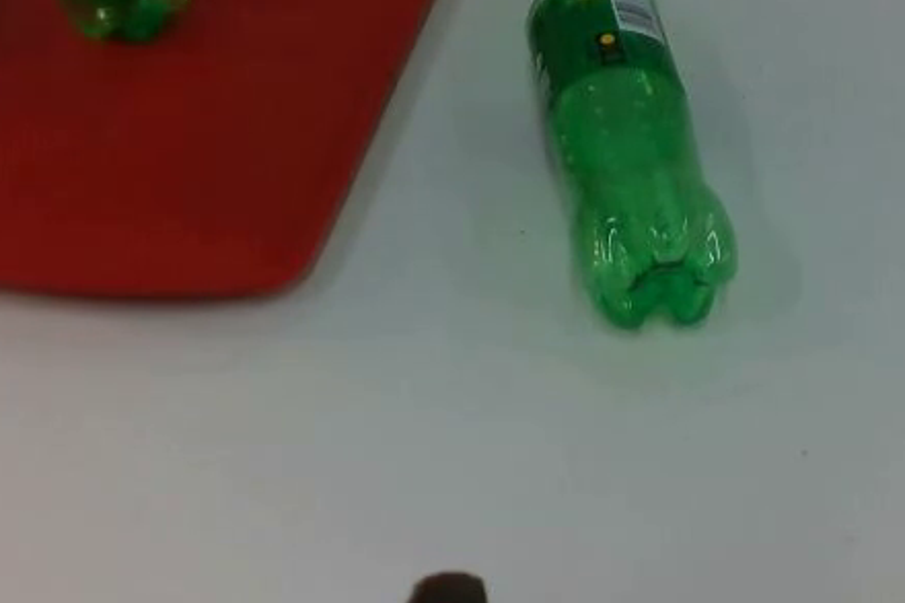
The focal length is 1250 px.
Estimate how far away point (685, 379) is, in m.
0.48
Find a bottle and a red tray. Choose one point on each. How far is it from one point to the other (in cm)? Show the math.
Bottle: pixel (653, 229), depth ≈ 46.5 cm
Red tray: pixel (182, 165), depth ≈ 55.8 cm
Gap across the image ≈ 20.4 cm
Depth gap = 55.8 - 46.5 = 9.3 cm
Distance = √(gap across the image² + depth gap²) = √(20.4² + 9.3²) = 22.4 cm
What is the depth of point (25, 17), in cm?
62.9
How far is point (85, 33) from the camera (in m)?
0.61
